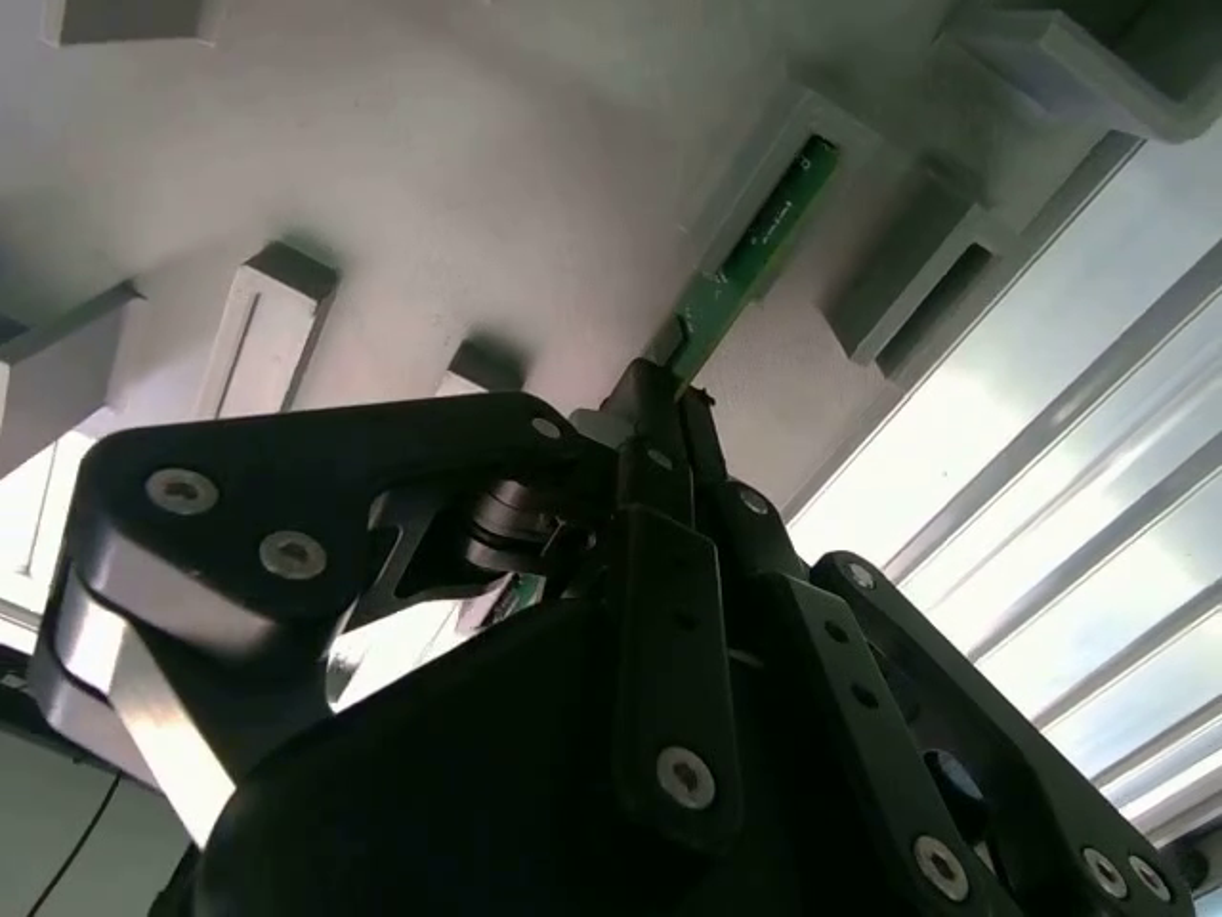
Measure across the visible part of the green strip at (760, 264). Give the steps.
Physical size ≈ 1.0 cm
Endpoints: (736, 245), (774, 276)
Apparent size = √((774 − 736)² + (276 − 245)²) = 49 px
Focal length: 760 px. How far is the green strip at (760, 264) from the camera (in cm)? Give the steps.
Distance from the camera = focal length × physical size / apparent size = 760 × 1.0 / 49 = 15.5 cm
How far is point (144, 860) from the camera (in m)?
1.581
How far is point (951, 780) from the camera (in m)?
0.097
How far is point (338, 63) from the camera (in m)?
0.145
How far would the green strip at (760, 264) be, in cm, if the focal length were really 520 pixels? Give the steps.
Distance from the camera = focal length × physical size / apparent size = 520 × 1.0 / 49 = 10.6 cm
